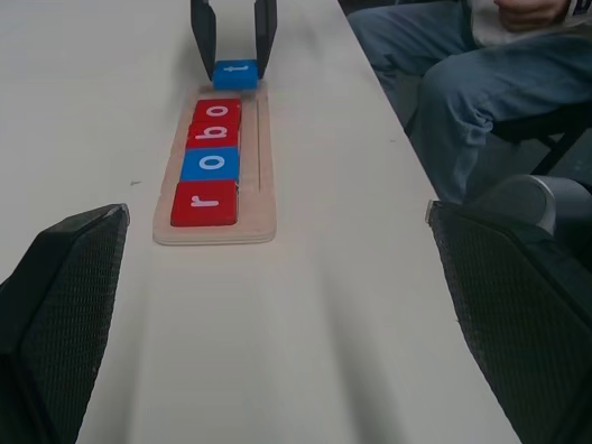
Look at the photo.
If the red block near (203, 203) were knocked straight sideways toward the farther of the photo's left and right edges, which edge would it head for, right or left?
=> right
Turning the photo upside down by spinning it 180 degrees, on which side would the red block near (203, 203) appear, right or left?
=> right
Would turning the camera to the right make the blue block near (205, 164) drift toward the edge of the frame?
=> yes
